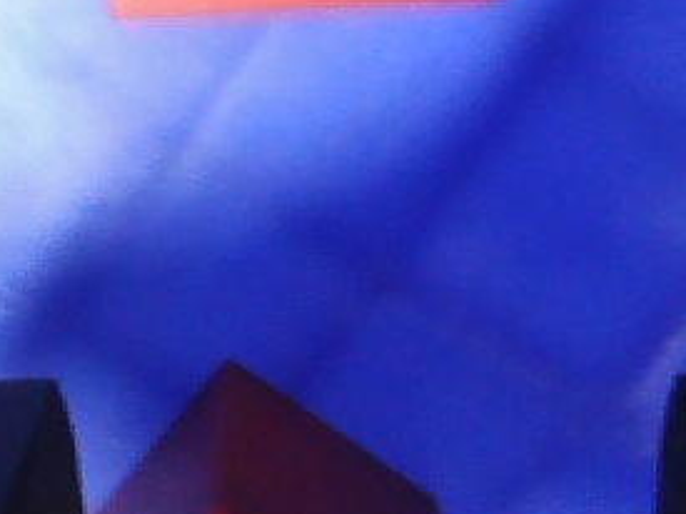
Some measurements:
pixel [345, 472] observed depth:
6.8 inches
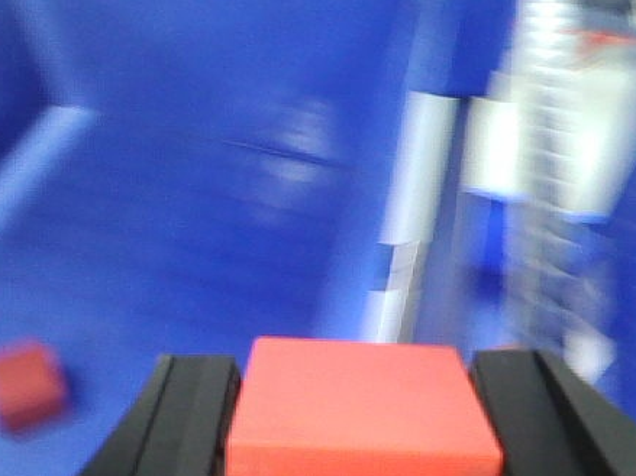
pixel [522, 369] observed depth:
4.3 inches
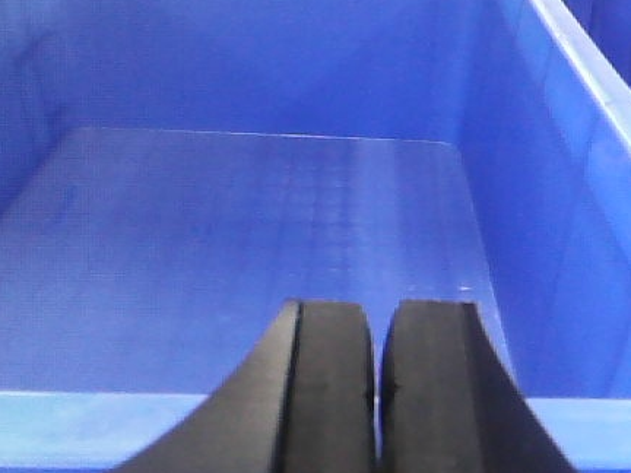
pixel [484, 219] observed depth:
17.0 inches
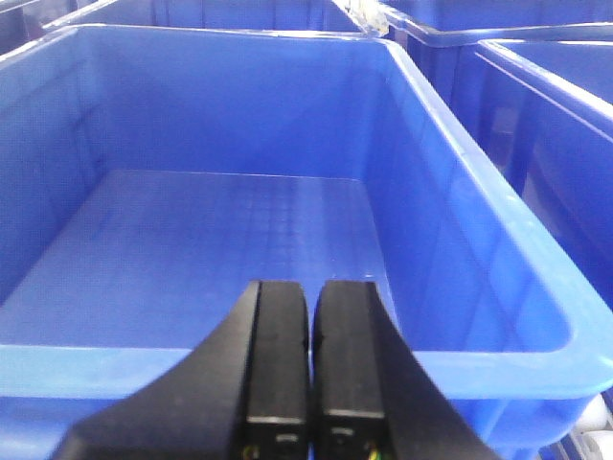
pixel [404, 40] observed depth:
24.3 inches
